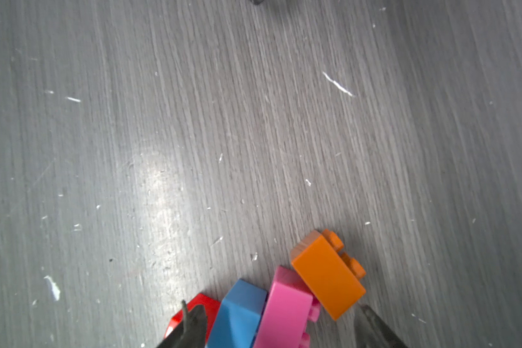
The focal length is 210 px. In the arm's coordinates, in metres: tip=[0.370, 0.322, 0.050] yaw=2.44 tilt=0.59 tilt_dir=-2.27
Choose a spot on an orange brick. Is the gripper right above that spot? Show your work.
Orange brick: pixel (328, 278)
Where the gripper would land: (290, 311)
Offset right in the image ~ 0.017 m
Offset up in the image ~ 0.013 m
Image right, in the arm's axes = (cos(yaw), sin(yaw)) = (cos(2.44), sin(2.44)) = (-0.764, 0.645)
Image up, in the arm's axes = (-sin(yaw), cos(yaw)) = (-0.645, -0.764)
Move = offset right * image right + offset up * image up = 0.017 * (-0.764, 0.645) + 0.013 * (-0.645, -0.764) = (-0.021, 0.001) m
Goal = tip + move = (0.370, 0.322) + (-0.021, 0.001) = (0.349, 0.323) m
Distance to move = sqrt((-0.021)**2 + 0.001**2) = 0.021 m
Lined up (within 0.02 m)? 0.021 >= 0.02, so no
